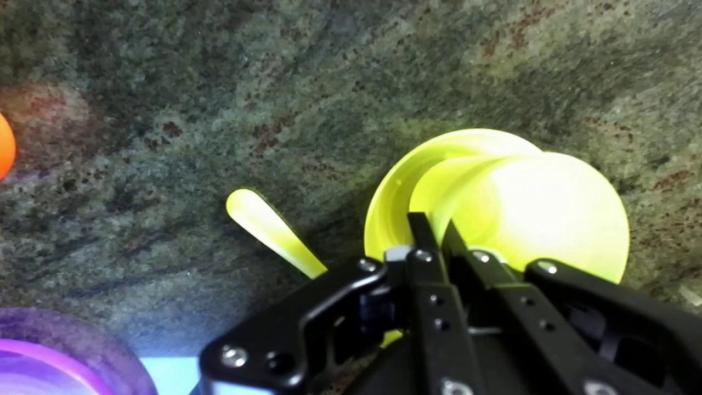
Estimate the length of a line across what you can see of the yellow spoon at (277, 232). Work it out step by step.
Actual size ≈ 1.9 cm
Edge pixels: (267, 245), (285, 223)
Size in the image = sqrt((285 - 267)^2 + (245 - 223)^2) = 28 px
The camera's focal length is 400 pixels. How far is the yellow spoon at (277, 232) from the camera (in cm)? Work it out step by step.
Depth = focal length * actual size / size in the image = 400 * 1.9 / 28 = 27.1 cm
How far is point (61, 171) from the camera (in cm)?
25.2
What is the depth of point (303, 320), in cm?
9.6
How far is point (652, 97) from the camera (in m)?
0.260
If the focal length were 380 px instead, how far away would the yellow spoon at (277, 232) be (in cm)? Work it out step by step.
Depth = focal length * actual size / size in the image = 380 * 1.9 / 28 = 25.8 cm
